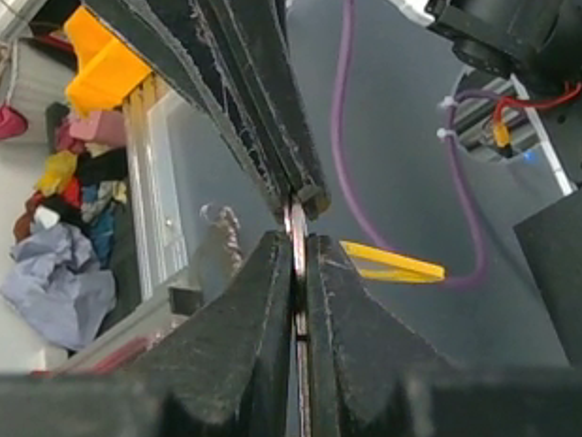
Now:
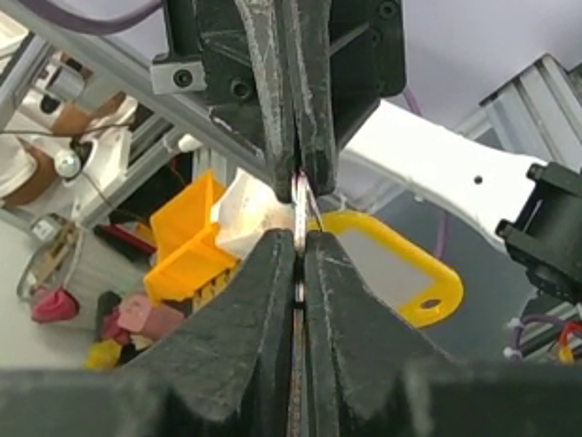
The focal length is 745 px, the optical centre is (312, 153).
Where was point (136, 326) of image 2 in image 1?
[88, 135]
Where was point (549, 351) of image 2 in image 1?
[483, 127]
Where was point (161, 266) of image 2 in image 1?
[82, 75]
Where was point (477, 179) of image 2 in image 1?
out of view
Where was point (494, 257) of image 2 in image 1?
[425, 33]
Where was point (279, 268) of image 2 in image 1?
on the gripper
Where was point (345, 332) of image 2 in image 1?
on the gripper
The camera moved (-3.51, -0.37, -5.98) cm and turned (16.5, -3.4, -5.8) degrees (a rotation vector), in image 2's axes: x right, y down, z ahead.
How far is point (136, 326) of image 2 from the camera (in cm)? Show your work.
Match in image 1: (88, 135)
Lens distortion: small
With the camera's turn undone = (88, 135) rotated by (-16.5, 3.4, 5.8) degrees = (121, 331)
Shift in x = 121 - 136 = -15 px
Pixels from centre = 121 - 312 = -191 px
Depth = (focal length * move right - pixels from centre * move ahead) / shift = (745 * (-3.51) - (-191) * (-5.98)) / (-15) = (-2614.95 - 1142.18) / (-15) = -3757.13 / (-15) = 250.5 cm
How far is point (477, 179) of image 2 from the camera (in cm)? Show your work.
Match in image 1: out of view, so can't triangulate
Estimated depth ~ 53.7 cm
